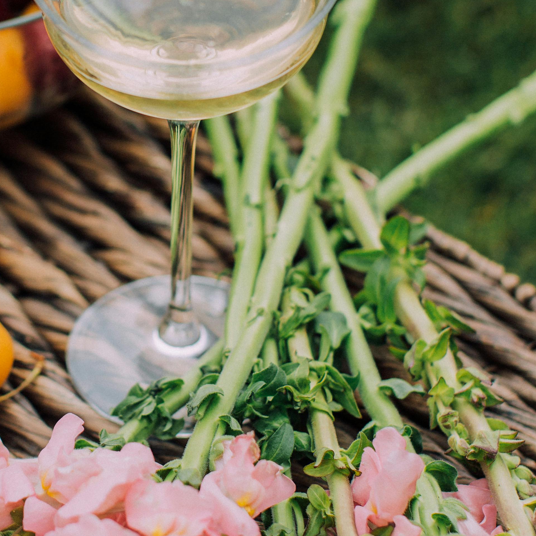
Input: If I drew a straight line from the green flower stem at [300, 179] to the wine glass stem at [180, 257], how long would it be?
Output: 2.3 inches
